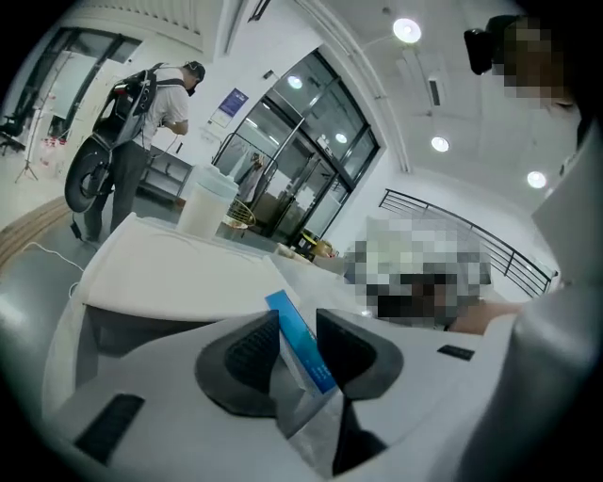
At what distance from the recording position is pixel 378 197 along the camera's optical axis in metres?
4.67

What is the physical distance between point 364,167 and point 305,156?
2366mm

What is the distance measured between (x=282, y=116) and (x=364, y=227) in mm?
4325

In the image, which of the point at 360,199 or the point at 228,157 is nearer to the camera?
the point at 228,157

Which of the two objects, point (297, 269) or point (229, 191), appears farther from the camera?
point (297, 269)

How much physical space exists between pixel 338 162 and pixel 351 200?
4.070ft

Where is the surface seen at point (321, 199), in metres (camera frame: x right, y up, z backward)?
(0.689, 1.187, -3.816)

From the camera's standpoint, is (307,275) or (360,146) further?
(360,146)

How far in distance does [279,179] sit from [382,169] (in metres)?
3.66

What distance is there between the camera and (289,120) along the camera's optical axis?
2.43 m

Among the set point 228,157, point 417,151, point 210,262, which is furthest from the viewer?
point 417,151

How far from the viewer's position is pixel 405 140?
350.6cm

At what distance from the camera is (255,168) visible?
7.334 ft

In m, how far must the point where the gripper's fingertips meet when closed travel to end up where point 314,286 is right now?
0.38

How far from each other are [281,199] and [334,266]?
7.320 ft

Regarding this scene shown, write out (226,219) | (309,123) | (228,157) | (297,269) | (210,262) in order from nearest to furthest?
1. (210,262)
2. (297,269)
3. (226,219)
4. (228,157)
5. (309,123)

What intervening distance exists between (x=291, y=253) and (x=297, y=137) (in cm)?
296.9

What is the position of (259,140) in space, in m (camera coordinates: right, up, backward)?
(-0.725, 1.978, -2.392)

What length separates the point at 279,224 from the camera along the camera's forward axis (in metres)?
3.51

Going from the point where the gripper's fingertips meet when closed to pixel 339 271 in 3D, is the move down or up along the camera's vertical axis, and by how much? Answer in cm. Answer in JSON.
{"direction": "down", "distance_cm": 27.8}

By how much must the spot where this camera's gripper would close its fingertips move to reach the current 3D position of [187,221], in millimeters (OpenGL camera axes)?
(-211, 91, -117)

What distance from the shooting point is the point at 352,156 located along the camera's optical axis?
3807 mm

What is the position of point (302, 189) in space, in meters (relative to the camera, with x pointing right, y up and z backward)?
(0.152, 1.308, -3.434)

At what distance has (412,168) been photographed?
14.015 ft

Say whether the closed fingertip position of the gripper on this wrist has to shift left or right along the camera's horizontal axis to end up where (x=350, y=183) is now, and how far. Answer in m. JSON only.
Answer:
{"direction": "right", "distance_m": 1.681}

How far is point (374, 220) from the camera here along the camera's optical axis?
186.34 inches

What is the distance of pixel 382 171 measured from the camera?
13.776 ft
